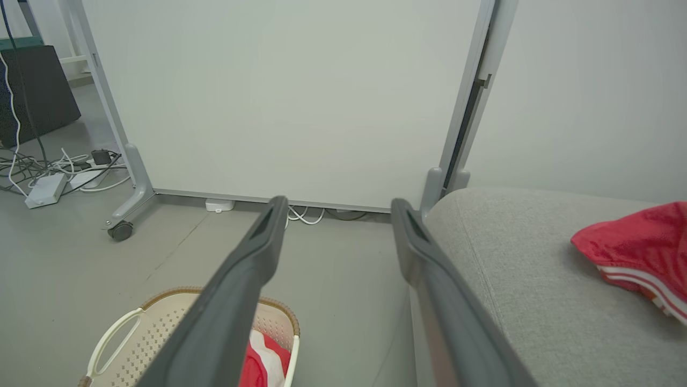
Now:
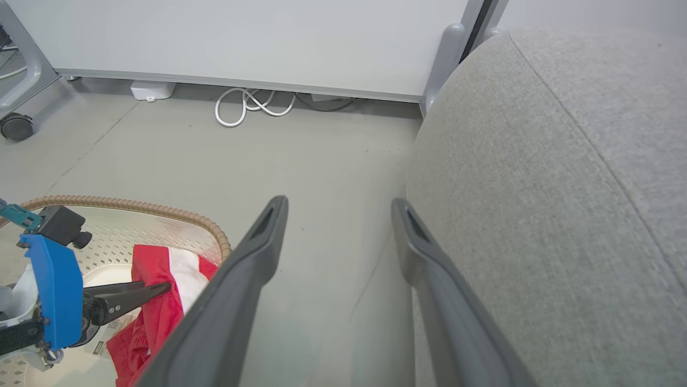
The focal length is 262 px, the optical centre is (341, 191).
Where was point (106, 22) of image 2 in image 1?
[202, 163]
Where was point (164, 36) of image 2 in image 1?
[240, 173]
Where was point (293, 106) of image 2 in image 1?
[322, 217]
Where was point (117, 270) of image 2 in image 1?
hidden
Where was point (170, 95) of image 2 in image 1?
[232, 208]
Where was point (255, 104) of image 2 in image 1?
[295, 215]
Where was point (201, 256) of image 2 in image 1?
[264, 333]
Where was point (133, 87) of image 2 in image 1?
[206, 202]
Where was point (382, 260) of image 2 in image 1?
[394, 341]
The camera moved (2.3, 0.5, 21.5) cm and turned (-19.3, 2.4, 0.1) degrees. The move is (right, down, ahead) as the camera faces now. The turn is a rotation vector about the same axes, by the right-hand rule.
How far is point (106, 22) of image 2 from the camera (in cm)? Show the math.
Same point in image 1: (202, 163)
Lens distortion: too large to triangulate
Estimated depth ≈ 53.2 cm
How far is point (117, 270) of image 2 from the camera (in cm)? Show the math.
Same point in image 1: hidden, so can't triangulate
Estimated depth ≈ 38.5 cm
